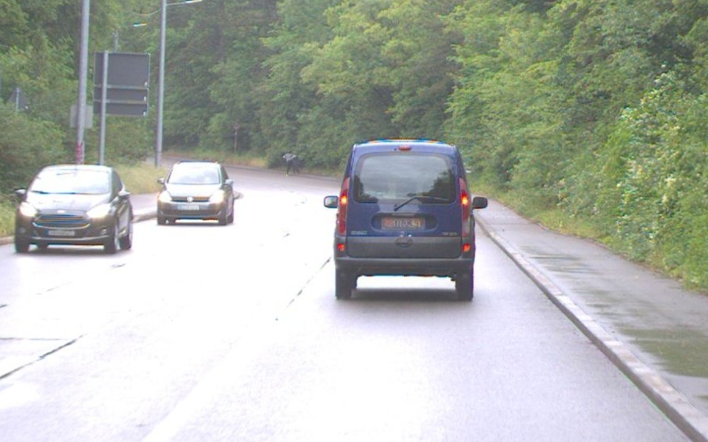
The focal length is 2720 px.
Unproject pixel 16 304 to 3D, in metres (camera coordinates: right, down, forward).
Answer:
(-3.53, 0.86, 28.69)

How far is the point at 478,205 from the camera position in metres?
30.4

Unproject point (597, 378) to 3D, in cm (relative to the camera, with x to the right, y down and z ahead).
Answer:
(179, 114, 1991)

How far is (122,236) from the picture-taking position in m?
46.1

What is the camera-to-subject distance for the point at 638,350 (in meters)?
21.8

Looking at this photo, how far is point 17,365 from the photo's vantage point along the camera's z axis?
66.8 feet

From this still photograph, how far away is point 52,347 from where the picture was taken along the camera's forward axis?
73.8 ft

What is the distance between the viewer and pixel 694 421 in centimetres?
1647

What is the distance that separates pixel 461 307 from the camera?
97.9 feet

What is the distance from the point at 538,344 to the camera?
77.5 ft

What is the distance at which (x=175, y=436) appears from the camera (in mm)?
15534
